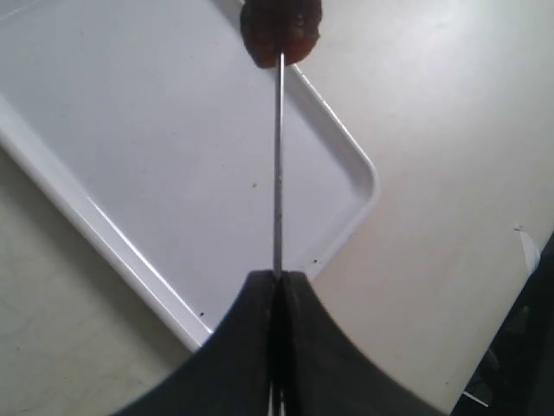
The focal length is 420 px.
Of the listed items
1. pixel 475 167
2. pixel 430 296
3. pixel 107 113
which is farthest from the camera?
pixel 475 167

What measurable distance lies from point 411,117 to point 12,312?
0.332 meters

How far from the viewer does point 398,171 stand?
14.41 inches

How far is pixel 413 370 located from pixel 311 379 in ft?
0.984

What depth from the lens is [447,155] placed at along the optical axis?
0.395 m

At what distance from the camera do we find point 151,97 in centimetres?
28.3

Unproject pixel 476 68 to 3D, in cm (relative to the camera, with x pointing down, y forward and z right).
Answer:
(-12.3, 44.0, 20.6)

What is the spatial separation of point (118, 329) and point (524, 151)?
0.418 meters

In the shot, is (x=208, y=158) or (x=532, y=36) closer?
(x=208, y=158)

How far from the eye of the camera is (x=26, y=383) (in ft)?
0.728

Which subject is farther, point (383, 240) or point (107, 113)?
point (383, 240)

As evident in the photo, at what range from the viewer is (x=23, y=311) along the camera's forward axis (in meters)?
0.228

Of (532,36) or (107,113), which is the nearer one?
(107,113)

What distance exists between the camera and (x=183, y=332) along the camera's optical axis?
9.97 inches

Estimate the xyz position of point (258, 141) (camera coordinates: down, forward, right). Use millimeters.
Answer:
(-34, 311, -12)

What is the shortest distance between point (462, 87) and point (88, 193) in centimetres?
35.7

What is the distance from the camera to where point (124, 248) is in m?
0.252

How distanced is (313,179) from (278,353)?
0.226 m

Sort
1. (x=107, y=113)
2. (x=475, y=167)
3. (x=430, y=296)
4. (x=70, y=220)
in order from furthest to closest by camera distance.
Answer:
(x=475, y=167) → (x=430, y=296) → (x=107, y=113) → (x=70, y=220)

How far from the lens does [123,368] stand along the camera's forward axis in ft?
0.796

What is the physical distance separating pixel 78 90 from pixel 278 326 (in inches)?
8.68

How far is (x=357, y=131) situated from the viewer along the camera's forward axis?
356mm

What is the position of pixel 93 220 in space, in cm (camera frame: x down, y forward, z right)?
(1.9, 24.7, -10.4)
